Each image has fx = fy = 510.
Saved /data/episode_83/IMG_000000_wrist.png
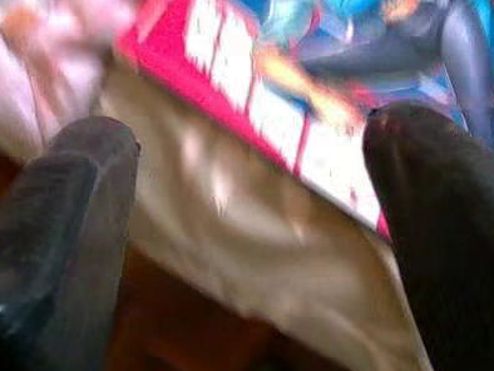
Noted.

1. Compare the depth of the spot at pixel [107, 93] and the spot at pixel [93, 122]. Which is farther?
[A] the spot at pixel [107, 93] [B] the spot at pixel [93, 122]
A
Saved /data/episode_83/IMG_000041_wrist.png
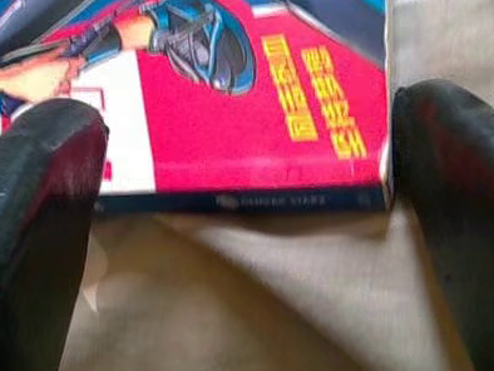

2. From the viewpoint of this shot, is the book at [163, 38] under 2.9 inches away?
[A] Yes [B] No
B
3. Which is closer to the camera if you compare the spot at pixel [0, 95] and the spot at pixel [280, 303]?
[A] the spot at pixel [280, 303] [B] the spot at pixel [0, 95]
A
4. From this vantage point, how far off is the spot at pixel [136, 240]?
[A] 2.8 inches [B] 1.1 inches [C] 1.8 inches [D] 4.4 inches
D
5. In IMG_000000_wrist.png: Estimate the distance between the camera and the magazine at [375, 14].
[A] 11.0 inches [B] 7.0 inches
A
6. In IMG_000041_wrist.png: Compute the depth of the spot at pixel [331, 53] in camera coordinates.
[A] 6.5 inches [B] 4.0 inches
B
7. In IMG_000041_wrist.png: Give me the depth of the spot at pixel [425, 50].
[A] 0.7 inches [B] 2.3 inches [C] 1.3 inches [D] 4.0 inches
D
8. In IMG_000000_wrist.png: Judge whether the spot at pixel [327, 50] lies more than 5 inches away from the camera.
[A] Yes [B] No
A
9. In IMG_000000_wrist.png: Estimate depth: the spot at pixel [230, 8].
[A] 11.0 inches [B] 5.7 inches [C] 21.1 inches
A
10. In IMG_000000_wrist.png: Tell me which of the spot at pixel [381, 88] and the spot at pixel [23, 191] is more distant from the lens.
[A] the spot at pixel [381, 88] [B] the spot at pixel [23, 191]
A
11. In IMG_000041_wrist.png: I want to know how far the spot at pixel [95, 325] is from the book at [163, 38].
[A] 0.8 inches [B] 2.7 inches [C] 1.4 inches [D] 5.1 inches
B
